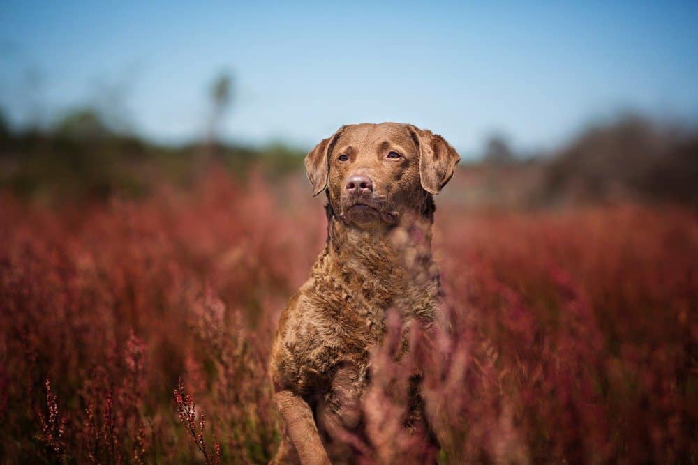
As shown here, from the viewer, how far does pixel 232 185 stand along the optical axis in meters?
10.2

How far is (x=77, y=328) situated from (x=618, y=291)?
4.61 meters

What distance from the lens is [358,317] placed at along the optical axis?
69.1 inches

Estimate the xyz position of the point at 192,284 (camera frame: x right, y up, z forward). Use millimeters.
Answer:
(-1331, -439, 3877)

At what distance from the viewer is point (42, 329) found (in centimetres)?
291

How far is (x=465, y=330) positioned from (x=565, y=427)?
77 centimetres

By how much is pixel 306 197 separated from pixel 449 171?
9482 millimetres

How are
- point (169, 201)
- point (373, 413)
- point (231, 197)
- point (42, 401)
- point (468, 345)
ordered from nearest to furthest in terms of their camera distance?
1. point (373, 413)
2. point (468, 345)
3. point (42, 401)
4. point (231, 197)
5. point (169, 201)

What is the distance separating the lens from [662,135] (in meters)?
15.3

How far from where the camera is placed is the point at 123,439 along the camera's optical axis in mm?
2146

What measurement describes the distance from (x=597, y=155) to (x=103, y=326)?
18.0m

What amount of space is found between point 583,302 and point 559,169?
17.7m

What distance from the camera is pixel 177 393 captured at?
174 centimetres

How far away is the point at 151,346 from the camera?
3.30 m

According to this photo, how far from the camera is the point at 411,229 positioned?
6.29 ft

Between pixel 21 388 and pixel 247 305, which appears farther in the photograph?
pixel 247 305

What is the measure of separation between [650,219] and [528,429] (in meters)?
7.92

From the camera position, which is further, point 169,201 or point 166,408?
point 169,201

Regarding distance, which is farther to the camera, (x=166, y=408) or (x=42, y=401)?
(x=166, y=408)

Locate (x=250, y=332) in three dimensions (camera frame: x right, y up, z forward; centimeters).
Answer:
(-57, -58, 262)

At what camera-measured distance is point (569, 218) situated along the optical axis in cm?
1112

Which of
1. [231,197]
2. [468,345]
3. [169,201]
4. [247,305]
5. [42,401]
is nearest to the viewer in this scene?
[468,345]

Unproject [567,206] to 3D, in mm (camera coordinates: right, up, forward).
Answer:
(8177, 991, 17062)
